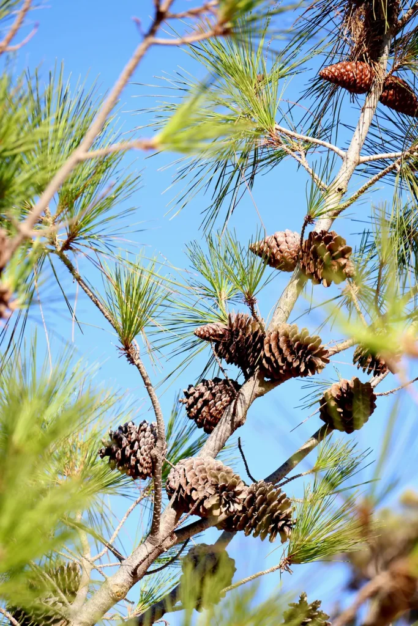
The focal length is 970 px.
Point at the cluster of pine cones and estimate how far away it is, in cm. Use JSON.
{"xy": [265, 348], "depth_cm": 98.4}
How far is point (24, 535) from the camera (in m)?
0.62
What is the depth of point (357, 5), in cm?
121.1
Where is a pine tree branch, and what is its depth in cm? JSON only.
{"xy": [338, 186], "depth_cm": 105.6}
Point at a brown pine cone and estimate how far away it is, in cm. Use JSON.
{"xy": [205, 487], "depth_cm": 92.9}
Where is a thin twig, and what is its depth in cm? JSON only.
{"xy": [160, 435], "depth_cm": 92.1}
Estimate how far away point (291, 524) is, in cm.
95.4
